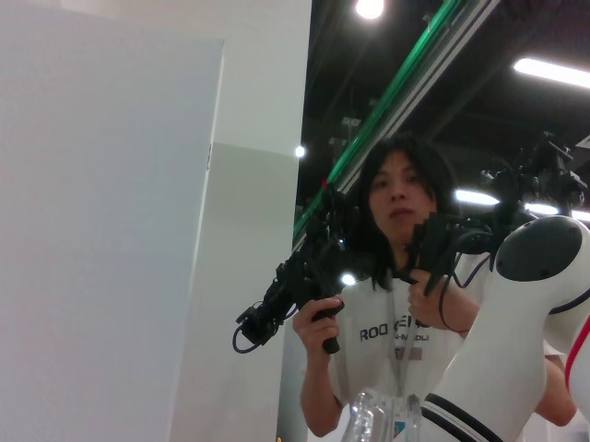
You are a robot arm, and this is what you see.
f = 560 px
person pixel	<396, 277>
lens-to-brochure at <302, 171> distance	not visible
